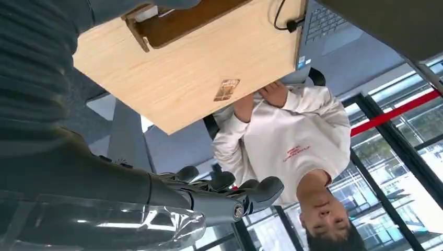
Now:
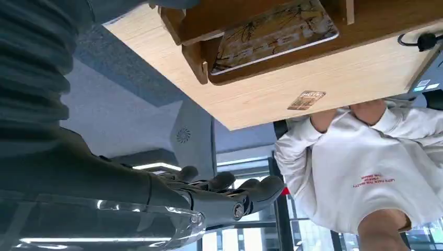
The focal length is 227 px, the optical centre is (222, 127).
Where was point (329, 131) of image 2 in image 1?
[252, 120]
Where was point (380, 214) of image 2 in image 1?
[308, 177]
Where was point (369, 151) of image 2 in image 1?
[286, 129]
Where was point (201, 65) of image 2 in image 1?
[142, 38]
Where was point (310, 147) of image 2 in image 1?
[241, 139]
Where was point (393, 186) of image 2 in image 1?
[311, 151]
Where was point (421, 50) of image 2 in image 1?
[291, 32]
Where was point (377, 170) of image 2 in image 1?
[297, 142]
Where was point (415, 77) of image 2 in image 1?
[296, 56]
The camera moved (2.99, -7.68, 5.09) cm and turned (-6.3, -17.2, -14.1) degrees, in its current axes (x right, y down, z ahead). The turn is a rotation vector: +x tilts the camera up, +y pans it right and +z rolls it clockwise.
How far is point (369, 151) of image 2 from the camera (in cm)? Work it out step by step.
Match in image 1: (286, 129)
Lens distortion: small
Without the rotation = (286, 129) rotated by (6.3, 17.2, 14.1) degrees = (369, 130)
Shift in y = 130 - 151 = -21 px
Pixels from centre = 130 - 127 = 3 px
Depth = (focal length * move down - pixels from centre * move ahead) / shift = (227 * (-7.68) - 3 * 5.09) / (-21) = (-1743.36 - 15.27) / (-21) = -1758.63 / (-21) = 83.7 cm
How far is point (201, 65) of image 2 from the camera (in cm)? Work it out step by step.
Match in image 1: (142, 38)
Lens distortion: small
Without the rotation = (142, 38) rotated by (6.3, 17.2, 14.1) degrees = (237, 4)
Shift in y = 4 - 65 = -61 px
Pixels from centre = 4 - 127 = -123 px
Depth = (focal length * move down - pixels from centre * move ahead) / shift = (227 * (-7.68) - (-123) * 5.09) / (-61) = (-1743.36 - (-626.07)) / (-61) = -1117.29 / (-61) = 18.3 cm
